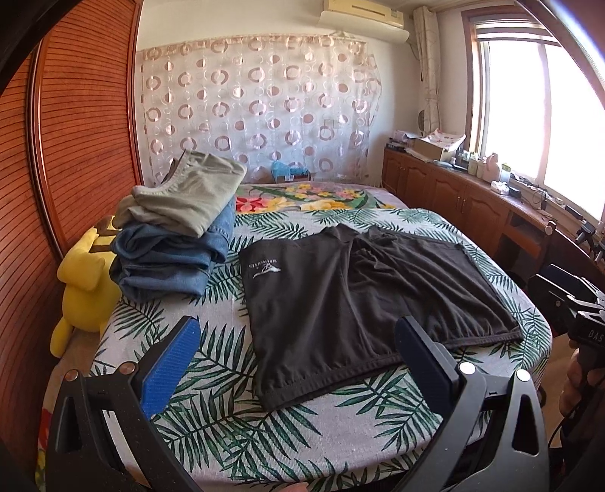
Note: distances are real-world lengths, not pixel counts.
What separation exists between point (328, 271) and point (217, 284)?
14.9cm

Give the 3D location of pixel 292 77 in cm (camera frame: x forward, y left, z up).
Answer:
(157.8, 3.3, 151.0)

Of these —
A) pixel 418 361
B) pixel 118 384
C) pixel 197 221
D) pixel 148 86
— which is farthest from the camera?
pixel 148 86

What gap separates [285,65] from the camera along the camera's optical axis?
4.938 ft

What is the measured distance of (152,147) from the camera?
166.5cm

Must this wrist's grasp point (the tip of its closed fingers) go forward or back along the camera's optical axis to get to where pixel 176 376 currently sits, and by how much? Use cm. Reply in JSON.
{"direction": "back", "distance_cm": 5.2}

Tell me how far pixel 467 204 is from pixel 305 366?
158.3 centimetres

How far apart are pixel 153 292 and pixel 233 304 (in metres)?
0.104

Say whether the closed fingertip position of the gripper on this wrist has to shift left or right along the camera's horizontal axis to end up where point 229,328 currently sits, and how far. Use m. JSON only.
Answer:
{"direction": "left", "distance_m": 0.073}

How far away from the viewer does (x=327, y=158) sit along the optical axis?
200.4cm

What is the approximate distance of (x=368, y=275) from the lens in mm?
302

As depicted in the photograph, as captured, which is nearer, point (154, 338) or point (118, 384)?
point (118, 384)

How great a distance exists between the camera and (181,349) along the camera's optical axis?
0.087 meters

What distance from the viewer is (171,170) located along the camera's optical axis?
34.5 cm

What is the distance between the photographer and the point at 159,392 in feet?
0.209

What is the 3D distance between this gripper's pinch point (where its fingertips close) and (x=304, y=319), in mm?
114

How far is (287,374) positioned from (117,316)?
0.758 feet

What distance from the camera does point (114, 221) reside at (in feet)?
0.800

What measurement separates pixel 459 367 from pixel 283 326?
191mm

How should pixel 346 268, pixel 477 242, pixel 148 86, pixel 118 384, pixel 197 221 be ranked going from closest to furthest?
1. pixel 118 384
2. pixel 197 221
3. pixel 346 268
4. pixel 477 242
5. pixel 148 86

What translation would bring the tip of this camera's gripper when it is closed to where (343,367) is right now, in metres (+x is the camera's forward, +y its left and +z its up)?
(0.065, -0.044, -0.069)

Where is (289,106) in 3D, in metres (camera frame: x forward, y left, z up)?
(1.727, 0.066, 1.266)

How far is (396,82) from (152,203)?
2.411 meters

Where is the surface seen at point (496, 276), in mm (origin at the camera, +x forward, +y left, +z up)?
(309, -363, -41)

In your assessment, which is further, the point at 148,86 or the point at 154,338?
the point at 148,86

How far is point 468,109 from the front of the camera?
4.127 feet

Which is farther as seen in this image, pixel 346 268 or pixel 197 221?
pixel 346 268
